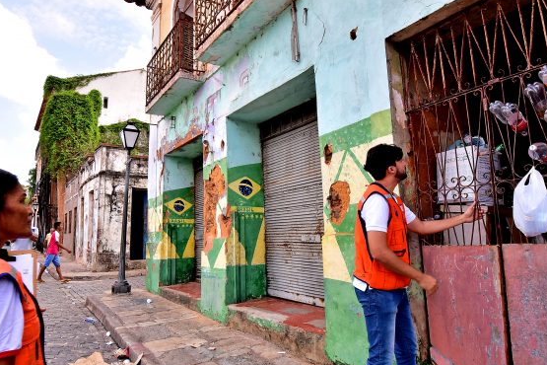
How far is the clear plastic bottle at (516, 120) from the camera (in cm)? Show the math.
Opposite edges: (505, 103), (525, 134)
Real size ~ 27.2 cm
Apparent size = sqrt((525 - 505)**2 + (134 - 103)**2) = 37 px
Focal length ~ 400 px
Depth = focal length * real size / apparent size = 400 * 27.2 / 37 = 294.1 cm
